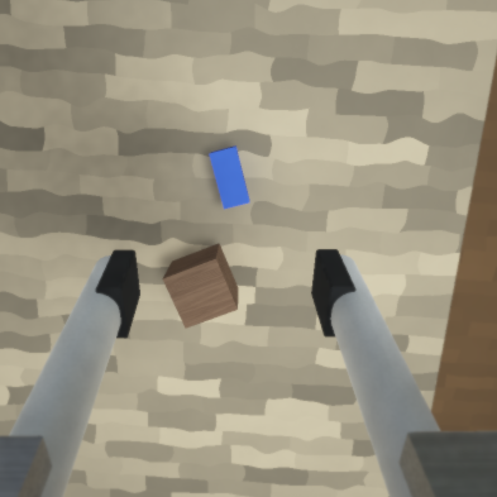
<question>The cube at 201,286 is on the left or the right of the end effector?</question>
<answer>Hmm, left.</answer>
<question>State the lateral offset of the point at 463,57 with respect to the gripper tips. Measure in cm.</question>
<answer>20.0 cm to the right.</answer>
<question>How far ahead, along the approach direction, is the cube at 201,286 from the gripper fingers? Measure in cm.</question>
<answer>It's 17.8 cm.</answer>
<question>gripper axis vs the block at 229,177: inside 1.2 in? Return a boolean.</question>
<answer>false</answer>
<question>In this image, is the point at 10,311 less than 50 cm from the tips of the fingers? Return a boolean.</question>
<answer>true</answer>
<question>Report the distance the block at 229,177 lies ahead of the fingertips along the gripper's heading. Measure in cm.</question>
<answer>22.1 cm in the pointing direction.</answer>
